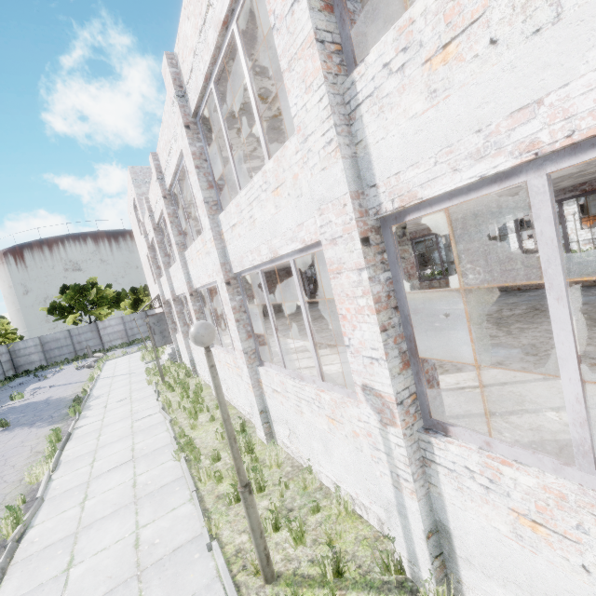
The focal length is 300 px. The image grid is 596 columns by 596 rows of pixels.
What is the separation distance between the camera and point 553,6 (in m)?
1.53

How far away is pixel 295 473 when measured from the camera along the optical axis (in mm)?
5809

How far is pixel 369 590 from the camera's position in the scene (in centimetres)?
346

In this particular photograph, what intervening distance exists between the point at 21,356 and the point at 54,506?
38.4m

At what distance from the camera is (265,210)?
15.4 feet

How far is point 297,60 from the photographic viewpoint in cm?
295

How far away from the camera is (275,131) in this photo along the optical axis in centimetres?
866

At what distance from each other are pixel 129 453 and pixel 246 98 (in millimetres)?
9633

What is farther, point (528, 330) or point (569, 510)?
point (528, 330)

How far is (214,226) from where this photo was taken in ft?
21.9

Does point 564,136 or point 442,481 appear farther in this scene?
point 442,481

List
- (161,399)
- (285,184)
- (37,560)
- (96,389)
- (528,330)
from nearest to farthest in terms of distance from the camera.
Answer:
(285,184)
(37,560)
(528,330)
(161,399)
(96,389)

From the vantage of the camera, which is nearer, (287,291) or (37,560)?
(37,560)

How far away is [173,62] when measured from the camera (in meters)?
6.41

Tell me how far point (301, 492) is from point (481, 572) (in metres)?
3.09

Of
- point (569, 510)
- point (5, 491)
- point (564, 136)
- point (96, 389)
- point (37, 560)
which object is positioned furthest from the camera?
point (96, 389)

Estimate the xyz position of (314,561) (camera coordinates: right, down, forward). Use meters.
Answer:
(0.22, 3.51, 3.98)

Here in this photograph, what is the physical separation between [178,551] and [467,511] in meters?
4.39

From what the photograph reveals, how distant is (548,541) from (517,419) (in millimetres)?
2044

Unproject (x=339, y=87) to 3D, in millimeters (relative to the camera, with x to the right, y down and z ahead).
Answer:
(389, -1981, 2799)

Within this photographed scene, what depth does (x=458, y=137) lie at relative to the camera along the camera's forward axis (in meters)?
2.06

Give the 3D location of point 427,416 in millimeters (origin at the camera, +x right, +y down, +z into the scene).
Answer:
(1339, 1224, 3072)

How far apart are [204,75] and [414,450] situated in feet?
22.0
